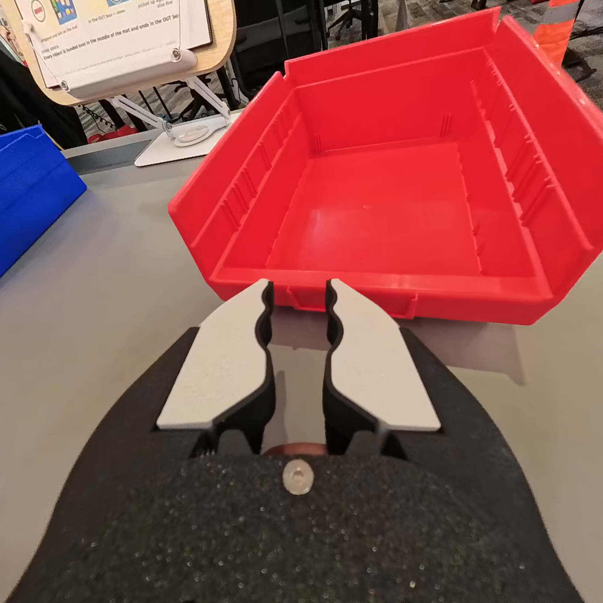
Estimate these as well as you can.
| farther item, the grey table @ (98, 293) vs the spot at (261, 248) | The grey table @ (98, 293) |
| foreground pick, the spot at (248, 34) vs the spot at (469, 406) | The spot at (469, 406) |
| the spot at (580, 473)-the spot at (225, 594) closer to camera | The spot at (225, 594) |
